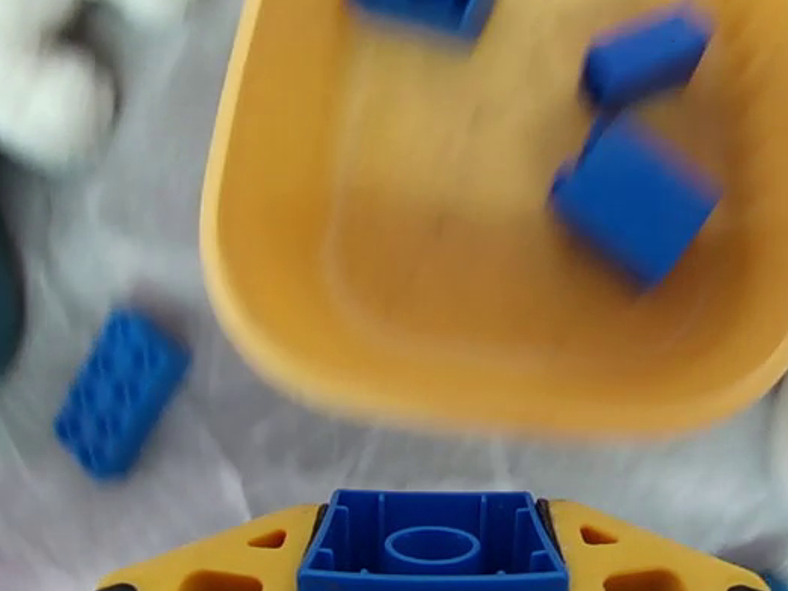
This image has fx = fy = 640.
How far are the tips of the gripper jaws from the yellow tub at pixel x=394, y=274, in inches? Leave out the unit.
5
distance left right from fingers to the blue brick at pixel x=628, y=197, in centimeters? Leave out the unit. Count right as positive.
5
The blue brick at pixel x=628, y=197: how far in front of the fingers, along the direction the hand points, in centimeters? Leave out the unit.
10
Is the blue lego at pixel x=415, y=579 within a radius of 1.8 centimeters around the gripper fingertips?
Nope
